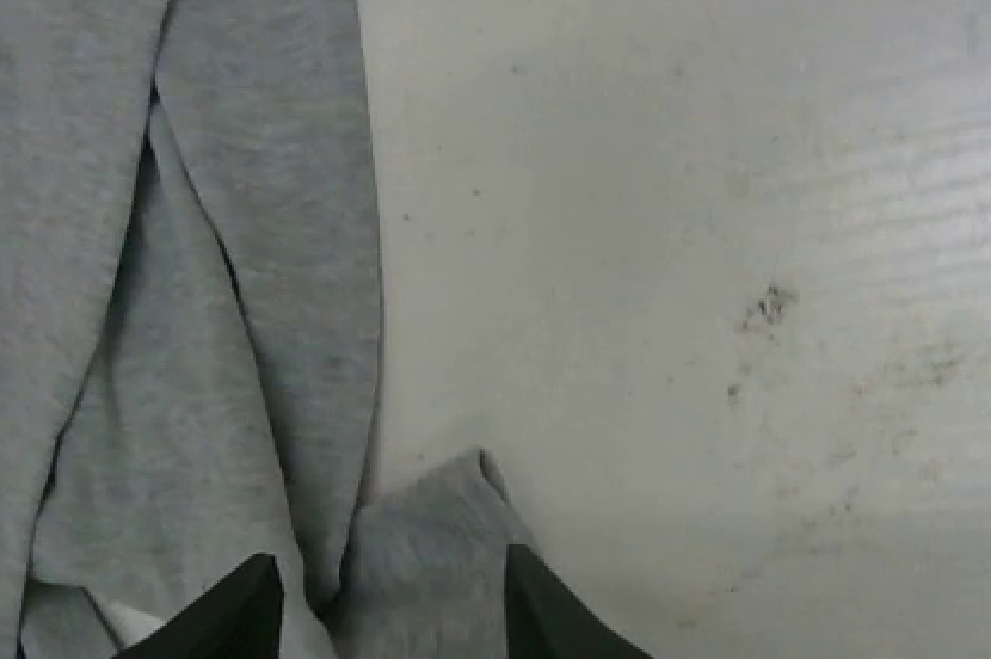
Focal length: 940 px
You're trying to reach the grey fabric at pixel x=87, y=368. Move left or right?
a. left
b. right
a
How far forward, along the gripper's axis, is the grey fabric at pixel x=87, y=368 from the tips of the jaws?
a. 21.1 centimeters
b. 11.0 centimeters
b
